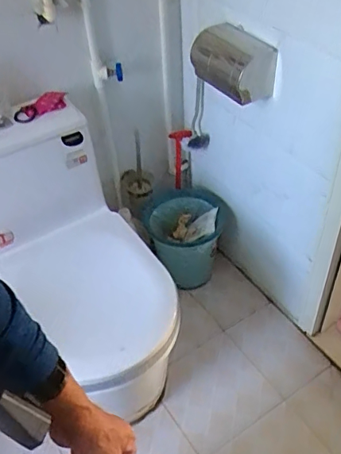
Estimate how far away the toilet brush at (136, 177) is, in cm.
162.6
